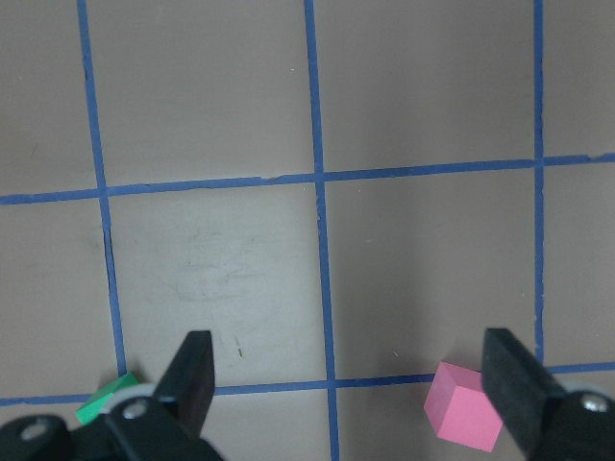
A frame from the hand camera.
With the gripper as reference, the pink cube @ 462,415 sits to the right.
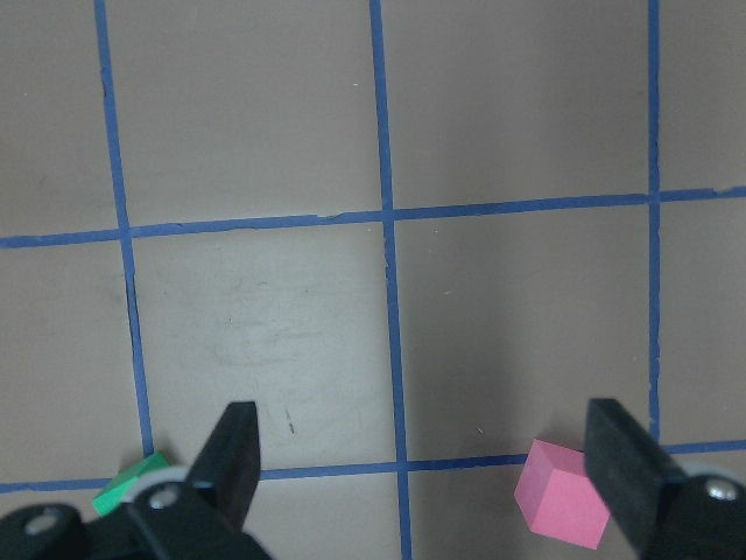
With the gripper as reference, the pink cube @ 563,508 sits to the right.
